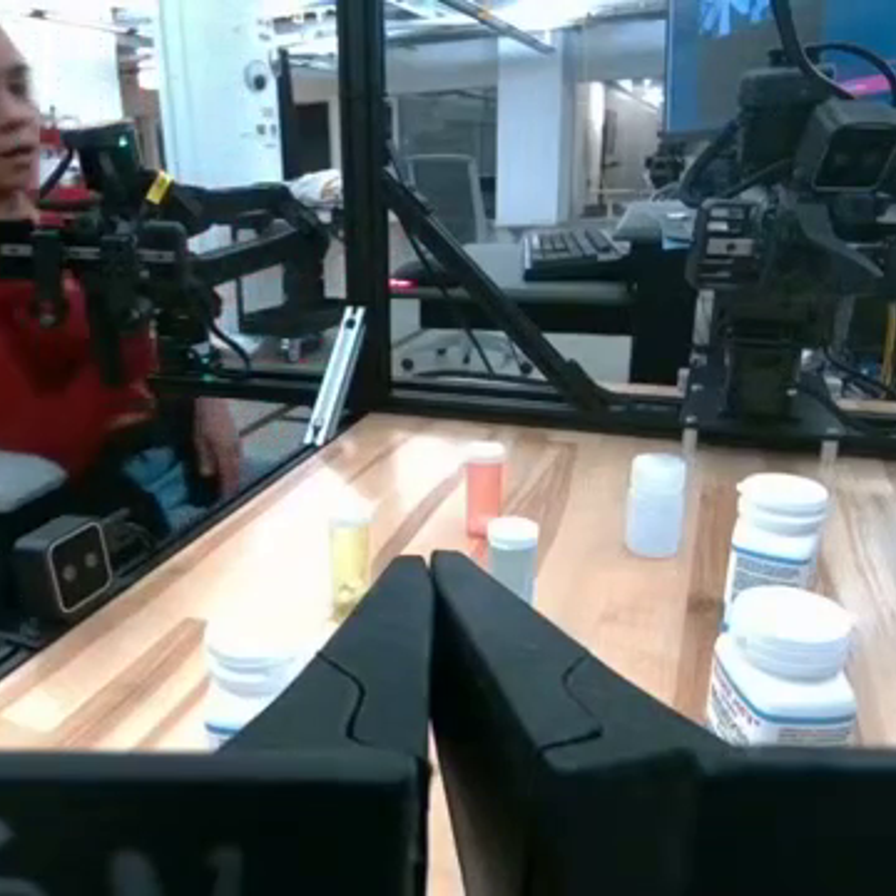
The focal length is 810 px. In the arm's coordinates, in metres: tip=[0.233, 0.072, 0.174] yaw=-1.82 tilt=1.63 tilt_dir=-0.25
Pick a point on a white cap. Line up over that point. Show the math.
White cap: at (513, 531)
Spot straight below the gripper: below the image
Gap right in the image ~ 0.073 m
Gap up in the image ~ 0.296 m
Image right, in the arm's axes = (cos(yaw), sin(yaw)) = (cos(-1.82), sin(-1.82)) = (-0.247, -0.969)
Image up, in the arm's axes = (-sin(yaw), cos(yaw)) = (0.969, -0.247)
Move = gap right * image right + gap up * image up = 0.073 * (-0.247, -0.969) + 0.296 * (0.969, -0.247) = (0.269, -0.144) m
Target = tip + move = (0.233, 0.072) + (0.269, -0.144) = (0.502, -0.072) m
Distance to move = sqrt(0.269**2 + (-0.144)**2) = 0.305 m
Lined up to begin with (within 0.02 m)? 0.305 >= 0.02, so no
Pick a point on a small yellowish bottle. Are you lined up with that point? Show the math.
Small yellowish bottle: at (352, 521)
Spot straight below the gripper: below the image
Gap right in the image ~ -0.012 m
Gap up in the image ~ 0.326 m
Image right, in the arm's axes = (cos(yaw), sin(yaw)) = (cos(-1.82), sin(-1.82)) = (-0.247, -0.969)
Image up, in the arm's axes = (-sin(yaw), cos(yaw)) = (0.969, -0.247)
Move = gap right * image right + gap up * image up = -0.012 * (-0.247, -0.969) + 0.326 * (0.969, -0.247) = (0.319, -0.069) m
Target = tip + move = (0.233, 0.072) + (0.319, -0.069) = (0.552, 0.003) m
Distance to move = sqrt(0.319**2 + (-0.069)**2) = 0.326 m
Lined up (within 0.02 m)? 0.326 >= 0.02, so no
